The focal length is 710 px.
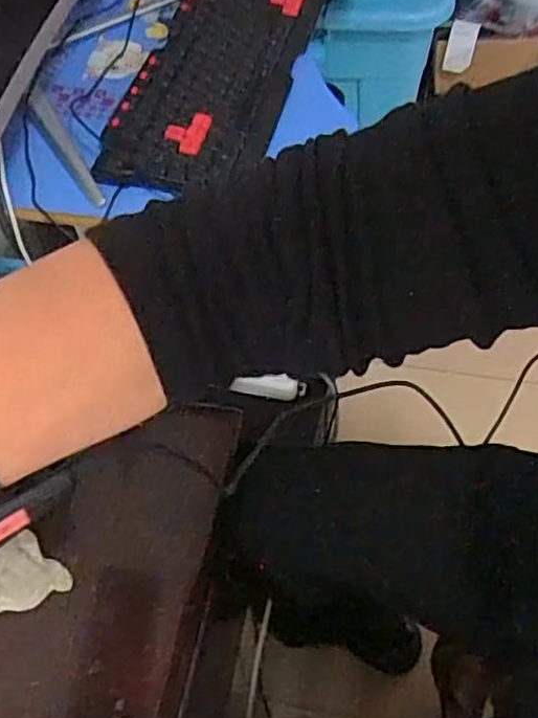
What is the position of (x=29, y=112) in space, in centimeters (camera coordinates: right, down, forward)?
(-24.3, -25.1, 71.5)

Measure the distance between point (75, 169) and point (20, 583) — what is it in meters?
0.410

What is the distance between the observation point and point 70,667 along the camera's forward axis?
624mm

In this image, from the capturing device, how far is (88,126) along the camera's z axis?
69.2 centimetres

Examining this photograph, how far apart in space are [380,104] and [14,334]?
1.204m

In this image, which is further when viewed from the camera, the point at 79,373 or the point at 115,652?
the point at 115,652

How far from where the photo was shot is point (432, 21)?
119.3cm

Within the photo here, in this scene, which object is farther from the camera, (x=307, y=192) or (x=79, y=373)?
(x=307, y=192)

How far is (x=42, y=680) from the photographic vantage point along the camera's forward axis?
61.8 centimetres

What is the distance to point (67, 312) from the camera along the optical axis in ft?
0.801

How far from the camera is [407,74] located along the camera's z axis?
1.288 metres

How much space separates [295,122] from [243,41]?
0.126 metres

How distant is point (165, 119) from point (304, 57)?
0.577ft

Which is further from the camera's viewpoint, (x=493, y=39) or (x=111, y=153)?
(x=493, y=39)

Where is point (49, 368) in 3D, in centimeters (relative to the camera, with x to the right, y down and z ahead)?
(-7.5, 0.3, 24.7)

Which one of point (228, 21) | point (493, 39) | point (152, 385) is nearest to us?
point (152, 385)

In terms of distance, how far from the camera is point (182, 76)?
71.8 cm

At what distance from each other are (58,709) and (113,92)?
0.575 m

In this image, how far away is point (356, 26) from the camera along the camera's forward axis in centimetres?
116.3

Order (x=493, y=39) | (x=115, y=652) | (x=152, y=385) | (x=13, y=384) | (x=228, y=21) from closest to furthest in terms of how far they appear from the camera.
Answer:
1. (x=13, y=384)
2. (x=152, y=385)
3. (x=115, y=652)
4. (x=228, y=21)
5. (x=493, y=39)

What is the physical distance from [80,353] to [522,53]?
150.8cm

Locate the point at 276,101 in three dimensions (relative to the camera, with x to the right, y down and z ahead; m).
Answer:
(0.008, -0.272, 0.727)

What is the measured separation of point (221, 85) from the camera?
71.7 cm
